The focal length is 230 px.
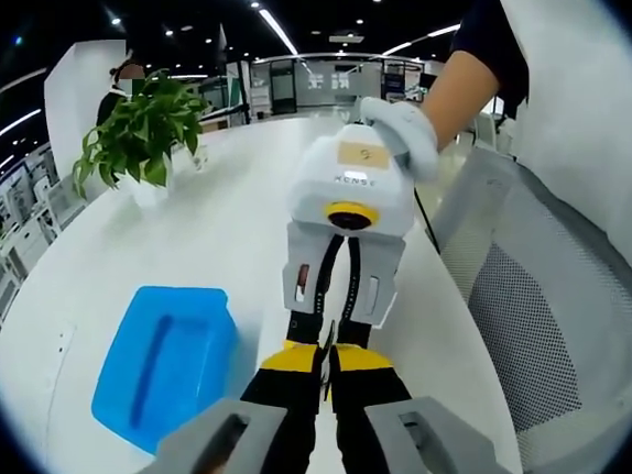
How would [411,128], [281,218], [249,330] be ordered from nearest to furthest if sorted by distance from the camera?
[411,128] < [249,330] < [281,218]

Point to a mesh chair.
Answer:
(551, 329)

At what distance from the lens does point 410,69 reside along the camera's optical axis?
4.60 m

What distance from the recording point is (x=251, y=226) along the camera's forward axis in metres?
0.39

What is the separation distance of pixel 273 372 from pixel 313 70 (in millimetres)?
6211

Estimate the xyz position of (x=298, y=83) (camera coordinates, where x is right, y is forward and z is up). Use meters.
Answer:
(-0.454, 4.850, 3.822)

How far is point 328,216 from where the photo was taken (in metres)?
0.12

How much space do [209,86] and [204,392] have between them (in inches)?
248.79

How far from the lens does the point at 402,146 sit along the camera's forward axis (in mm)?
110

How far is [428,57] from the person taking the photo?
4.34 meters

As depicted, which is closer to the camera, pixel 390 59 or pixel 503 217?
pixel 503 217

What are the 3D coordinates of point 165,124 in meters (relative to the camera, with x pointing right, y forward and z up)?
(-0.341, 0.400, 0.254)

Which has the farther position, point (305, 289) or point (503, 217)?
point (503, 217)

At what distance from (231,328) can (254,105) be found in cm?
611.0

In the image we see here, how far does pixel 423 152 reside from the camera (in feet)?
0.34

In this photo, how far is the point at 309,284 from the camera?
158 millimetres

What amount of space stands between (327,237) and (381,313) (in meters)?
0.07

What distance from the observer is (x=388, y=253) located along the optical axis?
0.15 m
